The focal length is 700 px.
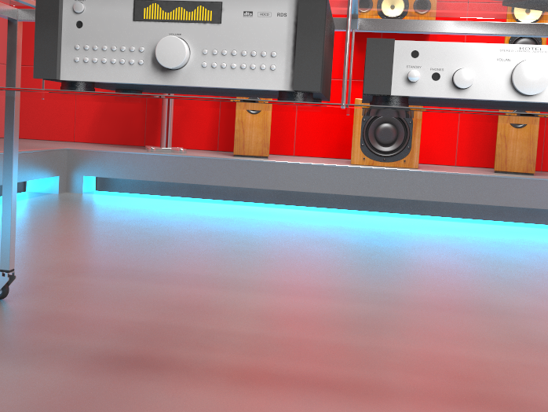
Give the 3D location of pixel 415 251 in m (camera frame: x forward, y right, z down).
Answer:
(2.68, 0.53, 0.17)

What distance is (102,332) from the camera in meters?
1.43

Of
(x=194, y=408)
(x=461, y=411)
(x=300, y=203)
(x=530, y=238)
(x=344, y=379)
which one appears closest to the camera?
(x=194, y=408)

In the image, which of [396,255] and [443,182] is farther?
[443,182]

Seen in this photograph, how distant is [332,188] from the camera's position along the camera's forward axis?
3681 millimetres

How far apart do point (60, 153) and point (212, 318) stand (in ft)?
7.99

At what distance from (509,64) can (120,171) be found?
3086mm

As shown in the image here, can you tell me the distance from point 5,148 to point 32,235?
0.98 metres

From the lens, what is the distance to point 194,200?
3844 millimetres

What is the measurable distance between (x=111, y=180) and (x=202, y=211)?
0.89 metres

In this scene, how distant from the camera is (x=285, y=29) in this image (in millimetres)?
982

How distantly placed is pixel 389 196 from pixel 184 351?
245 cm

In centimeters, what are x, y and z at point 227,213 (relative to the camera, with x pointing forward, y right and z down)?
(341, -23, 4)

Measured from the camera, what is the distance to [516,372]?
4.54 ft

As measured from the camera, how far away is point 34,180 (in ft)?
12.4

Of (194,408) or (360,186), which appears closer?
(194,408)

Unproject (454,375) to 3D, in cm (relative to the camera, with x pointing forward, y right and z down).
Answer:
(134, 33, 31)

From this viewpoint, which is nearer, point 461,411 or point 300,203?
point 461,411

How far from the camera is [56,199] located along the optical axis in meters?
3.53

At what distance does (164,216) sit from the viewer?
3159 mm

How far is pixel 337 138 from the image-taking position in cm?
443

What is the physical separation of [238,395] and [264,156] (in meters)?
2.87

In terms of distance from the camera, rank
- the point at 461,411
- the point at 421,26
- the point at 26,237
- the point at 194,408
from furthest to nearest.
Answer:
the point at 26,237, the point at 421,26, the point at 461,411, the point at 194,408
